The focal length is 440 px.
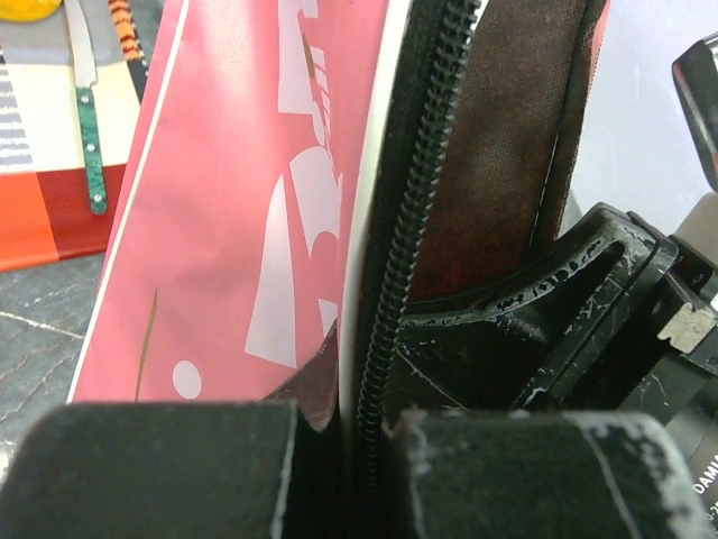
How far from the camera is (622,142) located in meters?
0.673

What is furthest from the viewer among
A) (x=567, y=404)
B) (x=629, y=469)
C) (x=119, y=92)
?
(x=119, y=92)

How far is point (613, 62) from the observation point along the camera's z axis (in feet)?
2.176

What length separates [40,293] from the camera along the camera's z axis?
1.102 ft

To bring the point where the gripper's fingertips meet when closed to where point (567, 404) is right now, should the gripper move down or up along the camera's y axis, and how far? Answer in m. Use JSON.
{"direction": "down", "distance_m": 0.021}

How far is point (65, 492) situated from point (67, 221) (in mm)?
395

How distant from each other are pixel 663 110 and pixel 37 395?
0.806m

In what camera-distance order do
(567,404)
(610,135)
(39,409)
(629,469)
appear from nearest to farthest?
(629,469)
(567,404)
(39,409)
(610,135)

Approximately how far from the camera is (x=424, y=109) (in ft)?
0.216

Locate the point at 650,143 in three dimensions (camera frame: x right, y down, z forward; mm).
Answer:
(423, -190, 647)

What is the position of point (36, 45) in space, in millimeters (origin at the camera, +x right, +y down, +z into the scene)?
(-285, -195, 377)

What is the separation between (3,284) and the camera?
1.070ft

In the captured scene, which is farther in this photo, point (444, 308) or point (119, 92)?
point (119, 92)

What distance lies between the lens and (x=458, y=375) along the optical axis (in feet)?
0.466

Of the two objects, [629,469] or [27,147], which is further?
[27,147]

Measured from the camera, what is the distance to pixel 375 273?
0.074 metres

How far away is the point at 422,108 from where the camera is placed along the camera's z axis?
66 millimetres

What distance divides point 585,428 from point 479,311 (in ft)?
0.339

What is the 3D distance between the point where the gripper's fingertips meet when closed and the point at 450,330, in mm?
30

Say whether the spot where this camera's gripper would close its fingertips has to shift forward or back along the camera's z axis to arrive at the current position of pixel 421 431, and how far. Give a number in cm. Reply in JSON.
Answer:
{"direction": "back", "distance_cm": 11.6}

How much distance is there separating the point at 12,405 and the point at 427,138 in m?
0.376

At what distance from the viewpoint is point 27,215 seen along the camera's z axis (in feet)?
1.120

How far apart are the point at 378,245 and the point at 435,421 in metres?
0.042

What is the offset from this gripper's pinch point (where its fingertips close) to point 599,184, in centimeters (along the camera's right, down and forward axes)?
(38.0, -15.8, 55.8)

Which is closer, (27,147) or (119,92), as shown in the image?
(27,147)

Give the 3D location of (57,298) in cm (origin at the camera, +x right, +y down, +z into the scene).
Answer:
(-24.1, 2.1, 34.1)
